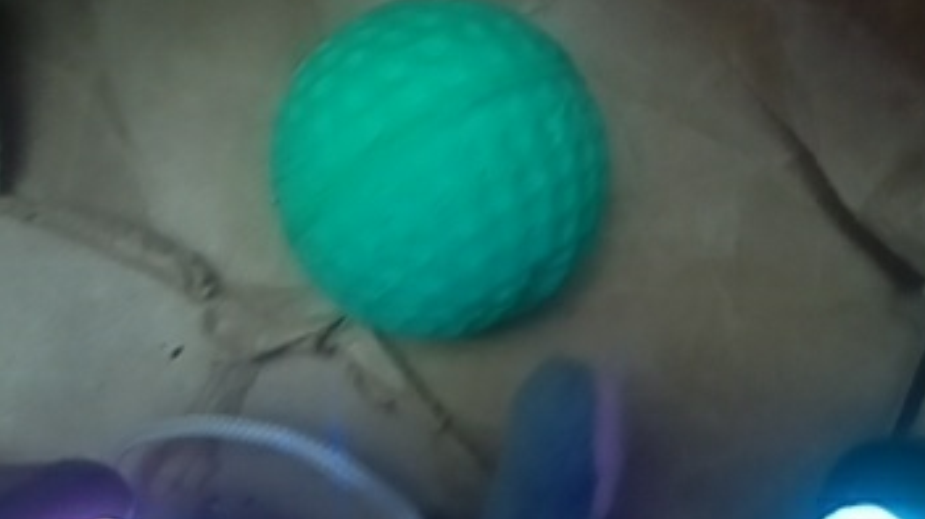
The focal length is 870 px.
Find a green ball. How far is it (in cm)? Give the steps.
Location: (441, 167)
Opposite edges: (364, 17), (513, 317)
Size in pixels = √((513 - 364)² + (317 - 17)²) = 335 px
Actual size ≈ 3.8 cm
Depth = focal length × actual size / size in pixels = 870 × 3.8 / 335 = 9.9 cm
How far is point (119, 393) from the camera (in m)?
0.118
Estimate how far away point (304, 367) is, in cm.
11.9
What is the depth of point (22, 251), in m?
0.120
